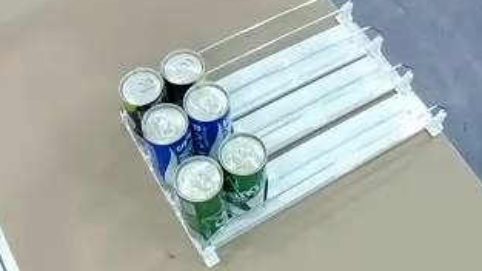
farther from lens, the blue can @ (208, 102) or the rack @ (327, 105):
rack
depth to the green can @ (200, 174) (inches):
22
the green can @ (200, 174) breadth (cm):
5
